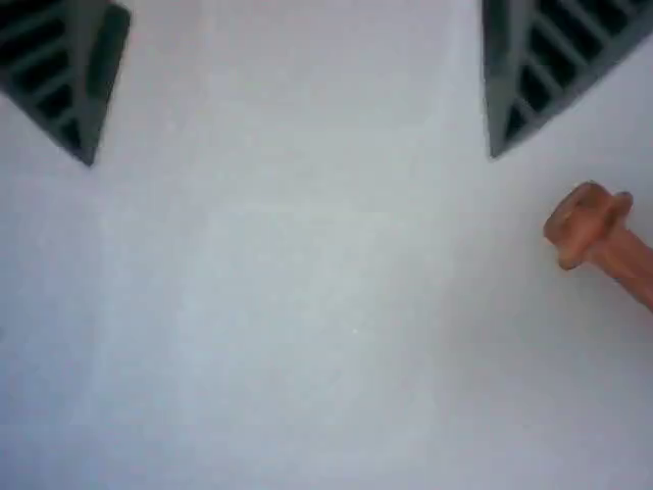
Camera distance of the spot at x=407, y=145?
That's 18.5 centimetres.

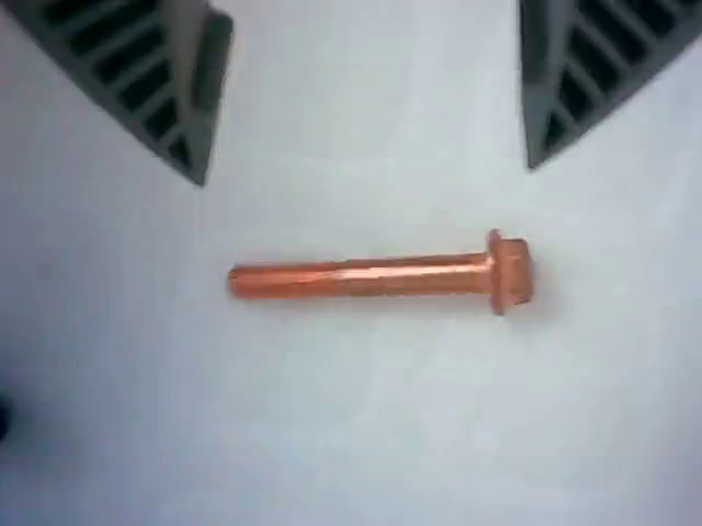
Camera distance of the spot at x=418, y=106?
That's 22.8 centimetres.

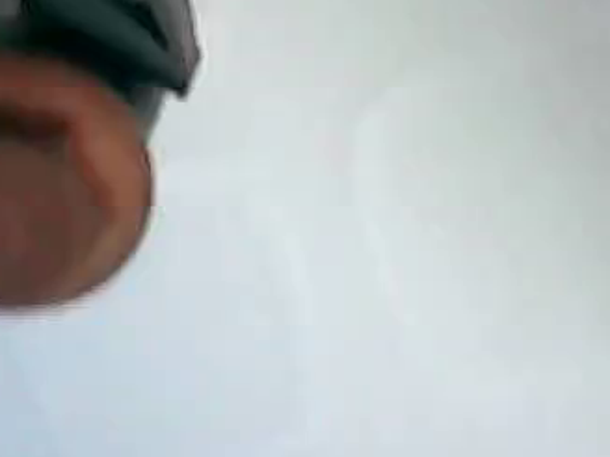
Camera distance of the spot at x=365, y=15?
That's 24.5 centimetres.

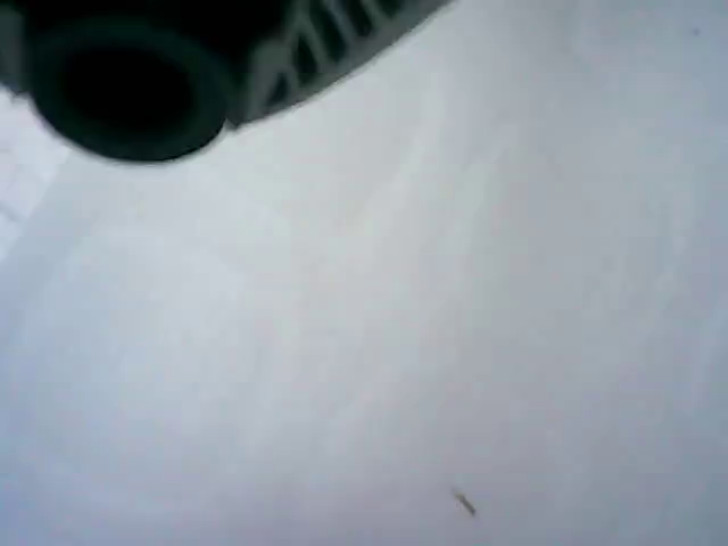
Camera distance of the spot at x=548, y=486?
That's 28.0 centimetres.

